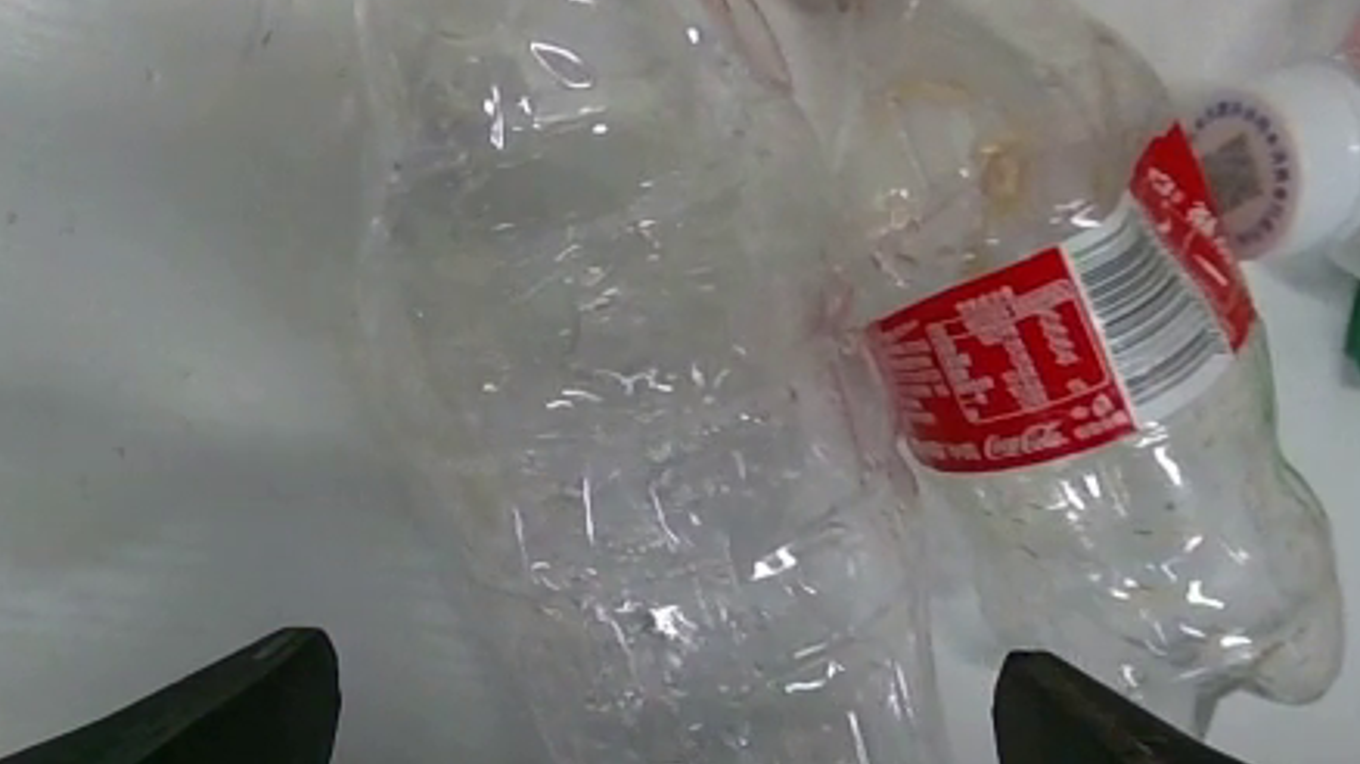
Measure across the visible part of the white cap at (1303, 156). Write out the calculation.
Physical size ≈ 3.0 cm
Edges: (1275, 72), (1332, 243)
Apparent size = √((1332 − 1275)² + (243 − 72)²) = 180 px
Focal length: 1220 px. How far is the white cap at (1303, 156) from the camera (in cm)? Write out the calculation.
Distance from the camera = focal length × physical size / apparent size = 1220 × 3.0 / 180 = 20.3 cm
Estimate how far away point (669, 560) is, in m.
0.172
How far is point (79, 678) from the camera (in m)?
0.184
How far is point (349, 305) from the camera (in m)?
0.182
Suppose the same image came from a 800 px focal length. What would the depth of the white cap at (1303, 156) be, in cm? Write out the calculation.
Distance from the camera = focal length × physical size / apparent size = 800 × 3.0 / 180 = 13.3 cm
